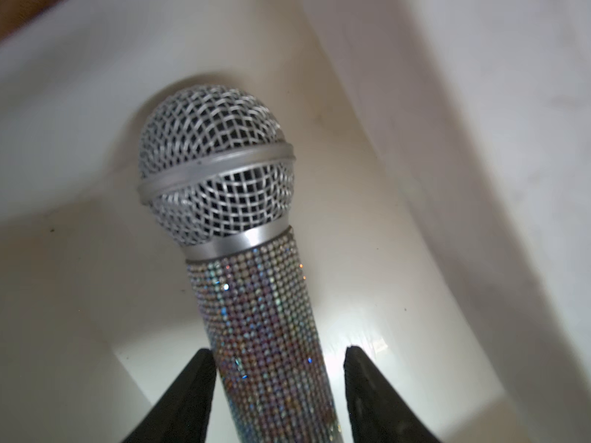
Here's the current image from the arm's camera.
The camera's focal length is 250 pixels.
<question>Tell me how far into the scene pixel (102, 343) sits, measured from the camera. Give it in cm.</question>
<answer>About 10.9 centimeters</answer>
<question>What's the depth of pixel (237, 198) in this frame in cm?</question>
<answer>About 6.7 centimeters</answer>
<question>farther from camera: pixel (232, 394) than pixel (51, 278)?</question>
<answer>No</answer>
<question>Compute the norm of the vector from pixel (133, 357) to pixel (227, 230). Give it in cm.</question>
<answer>About 9.1 centimeters</answer>
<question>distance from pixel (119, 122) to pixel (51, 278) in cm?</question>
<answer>About 7.1 centimeters</answer>
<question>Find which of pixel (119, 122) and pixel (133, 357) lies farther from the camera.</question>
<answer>Pixel (133, 357)</answer>
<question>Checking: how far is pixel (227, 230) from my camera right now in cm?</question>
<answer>About 6.9 centimeters</answer>
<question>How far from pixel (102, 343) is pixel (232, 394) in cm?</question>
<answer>About 7.4 centimeters</answer>
